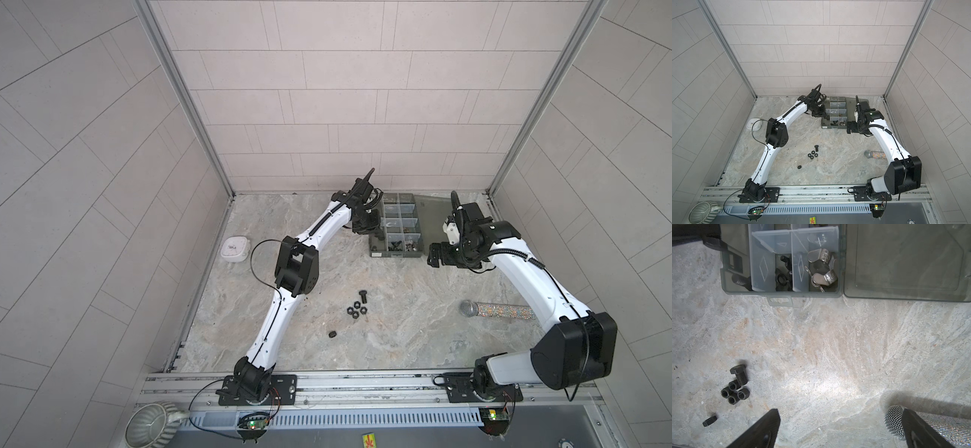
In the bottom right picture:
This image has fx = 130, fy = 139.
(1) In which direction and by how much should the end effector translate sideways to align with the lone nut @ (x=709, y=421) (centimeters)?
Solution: 31.1cm left
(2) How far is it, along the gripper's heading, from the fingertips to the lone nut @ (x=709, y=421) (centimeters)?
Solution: 13.3cm
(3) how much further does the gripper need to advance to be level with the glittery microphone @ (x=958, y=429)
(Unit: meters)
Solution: 0.059m
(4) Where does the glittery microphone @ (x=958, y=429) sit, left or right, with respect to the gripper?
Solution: Right
